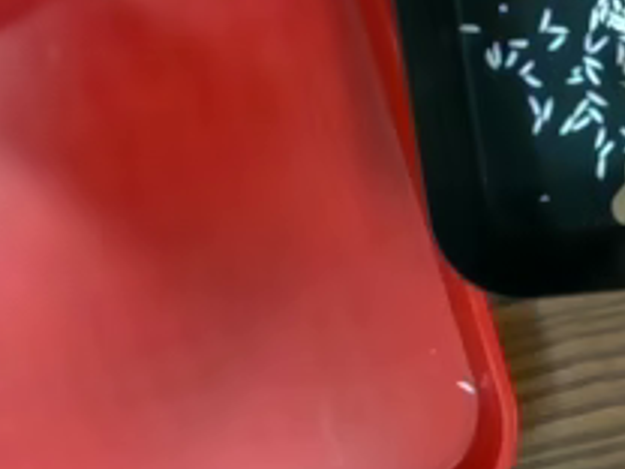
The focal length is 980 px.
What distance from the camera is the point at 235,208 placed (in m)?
0.332

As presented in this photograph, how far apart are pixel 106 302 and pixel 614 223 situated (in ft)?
0.584

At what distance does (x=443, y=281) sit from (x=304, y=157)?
0.195ft

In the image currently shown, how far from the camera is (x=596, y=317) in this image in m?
0.300

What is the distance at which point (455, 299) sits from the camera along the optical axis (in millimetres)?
309

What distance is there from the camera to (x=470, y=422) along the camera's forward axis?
12.66 inches

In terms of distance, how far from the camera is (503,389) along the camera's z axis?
30.1 cm

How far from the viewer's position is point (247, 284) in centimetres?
33.7

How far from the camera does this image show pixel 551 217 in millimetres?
296

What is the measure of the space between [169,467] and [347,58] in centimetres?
16.3

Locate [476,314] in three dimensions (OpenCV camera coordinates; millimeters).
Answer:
(52, 25, 299)

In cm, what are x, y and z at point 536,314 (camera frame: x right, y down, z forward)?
(7.3, 2.6, 30.7)

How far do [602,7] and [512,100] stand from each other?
38 mm

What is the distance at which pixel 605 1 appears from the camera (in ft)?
0.907

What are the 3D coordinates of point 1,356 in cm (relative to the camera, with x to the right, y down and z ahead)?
(-11.1, 4.5, 37.7)

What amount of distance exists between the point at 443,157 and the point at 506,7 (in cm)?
4.8

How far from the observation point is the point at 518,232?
0.299 metres

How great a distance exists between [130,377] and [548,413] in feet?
0.490
